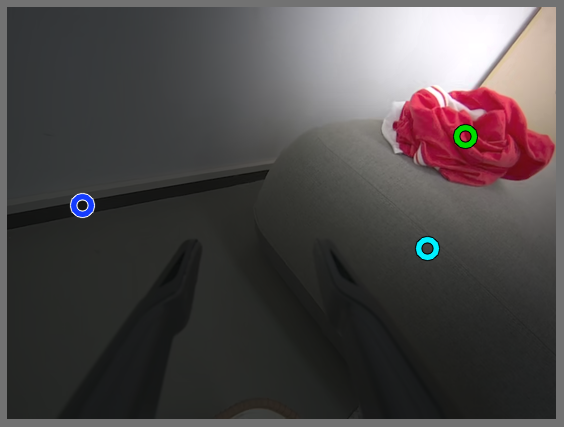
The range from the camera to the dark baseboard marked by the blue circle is 59.6cm.
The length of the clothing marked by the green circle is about 21.8cm.
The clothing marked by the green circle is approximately 13.3cm in width.
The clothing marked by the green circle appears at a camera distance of 40.0cm.
